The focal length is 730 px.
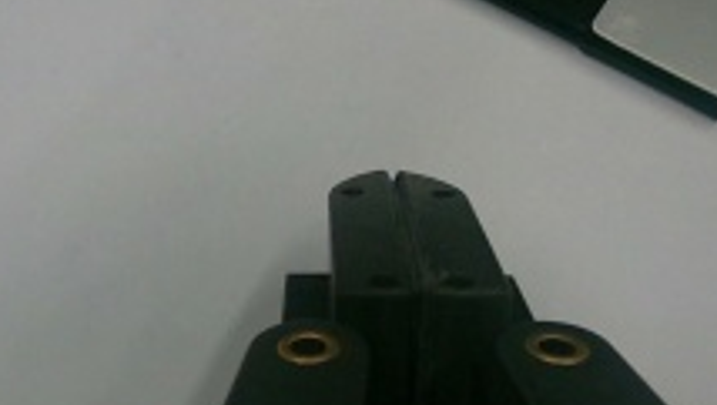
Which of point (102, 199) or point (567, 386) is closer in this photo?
point (567, 386)

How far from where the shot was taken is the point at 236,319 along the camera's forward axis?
11.4 centimetres

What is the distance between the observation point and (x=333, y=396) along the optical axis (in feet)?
0.215

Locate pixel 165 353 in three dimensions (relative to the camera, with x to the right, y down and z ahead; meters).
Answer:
(-0.030, 0.023, 0.110)

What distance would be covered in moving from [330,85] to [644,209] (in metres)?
0.061

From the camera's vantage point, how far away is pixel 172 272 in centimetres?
11.7

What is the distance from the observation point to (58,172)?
0.125 meters

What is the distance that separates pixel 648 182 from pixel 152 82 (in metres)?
0.092

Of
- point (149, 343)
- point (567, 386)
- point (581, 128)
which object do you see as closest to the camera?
point (567, 386)

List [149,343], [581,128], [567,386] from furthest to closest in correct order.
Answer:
[581,128] > [149,343] > [567,386]

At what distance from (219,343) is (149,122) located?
44 mm

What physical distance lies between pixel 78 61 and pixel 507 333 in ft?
0.328

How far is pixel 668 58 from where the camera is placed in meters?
0.144

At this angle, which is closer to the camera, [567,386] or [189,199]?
[567,386]

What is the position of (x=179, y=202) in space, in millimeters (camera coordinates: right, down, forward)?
(-30, 0, 124)

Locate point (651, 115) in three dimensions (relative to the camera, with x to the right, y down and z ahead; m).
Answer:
(0.055, -0.016, 0.138)

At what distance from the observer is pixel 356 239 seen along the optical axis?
0.089m

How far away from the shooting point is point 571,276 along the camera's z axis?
0.395 ft

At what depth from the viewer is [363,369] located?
0.070 m

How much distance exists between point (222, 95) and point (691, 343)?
0.091 metres

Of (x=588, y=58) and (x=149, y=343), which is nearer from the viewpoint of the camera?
(x=149, y=343)

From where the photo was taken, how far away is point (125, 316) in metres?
0.113
